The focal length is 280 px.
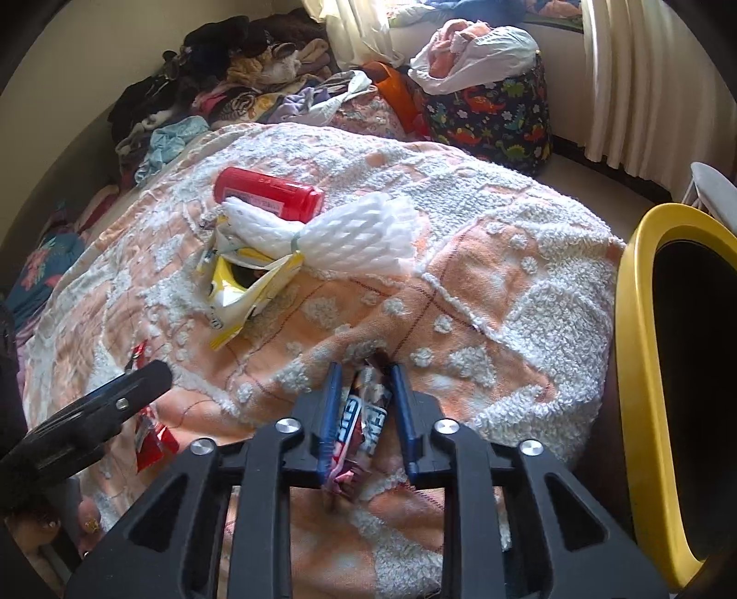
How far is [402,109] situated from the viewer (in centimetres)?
119.2

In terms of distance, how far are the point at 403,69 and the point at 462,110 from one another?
2.377 ft

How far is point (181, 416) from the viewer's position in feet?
0.42

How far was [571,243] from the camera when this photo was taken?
0.450ft

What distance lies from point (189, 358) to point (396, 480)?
15.0 cm

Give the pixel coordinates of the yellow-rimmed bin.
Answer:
[645, 414]

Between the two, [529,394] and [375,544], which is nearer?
[375,544]

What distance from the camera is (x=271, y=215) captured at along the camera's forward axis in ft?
0.54

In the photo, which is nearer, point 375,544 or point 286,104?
point 375,544

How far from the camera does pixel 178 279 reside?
208mm

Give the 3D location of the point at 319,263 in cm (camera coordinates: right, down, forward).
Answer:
(-2.5, -2.1, 14.9)

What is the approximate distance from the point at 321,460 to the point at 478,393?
0.251ft

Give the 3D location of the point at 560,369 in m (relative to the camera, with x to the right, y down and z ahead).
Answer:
(0.094, 0.033, 0.111)

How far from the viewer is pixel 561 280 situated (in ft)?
0.43

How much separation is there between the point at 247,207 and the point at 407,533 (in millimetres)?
202

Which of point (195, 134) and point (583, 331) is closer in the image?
point (583, 331)

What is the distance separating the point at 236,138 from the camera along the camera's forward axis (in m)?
0.46

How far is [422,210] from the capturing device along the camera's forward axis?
0.18 m

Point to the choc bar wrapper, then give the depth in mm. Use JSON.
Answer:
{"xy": [364, 414], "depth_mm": 105}
